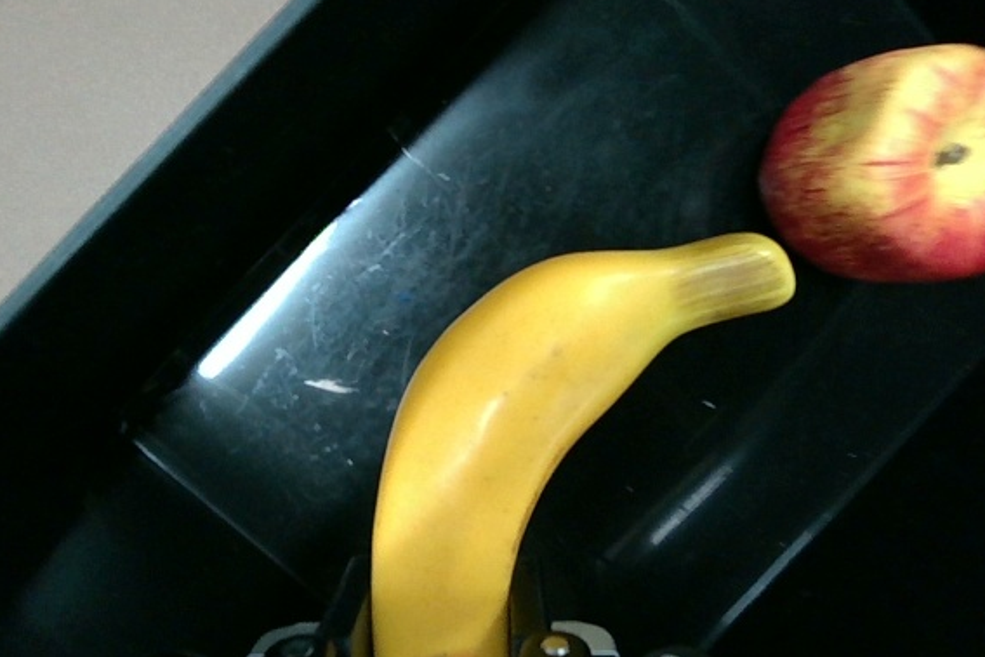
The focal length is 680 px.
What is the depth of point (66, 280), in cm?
12.6
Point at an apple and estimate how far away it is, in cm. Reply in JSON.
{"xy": [904, 159], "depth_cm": 18.1}
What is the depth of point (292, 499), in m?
0.235
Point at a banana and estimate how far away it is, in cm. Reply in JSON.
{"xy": [501, 421], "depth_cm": 13.2}
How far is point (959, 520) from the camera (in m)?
0.219
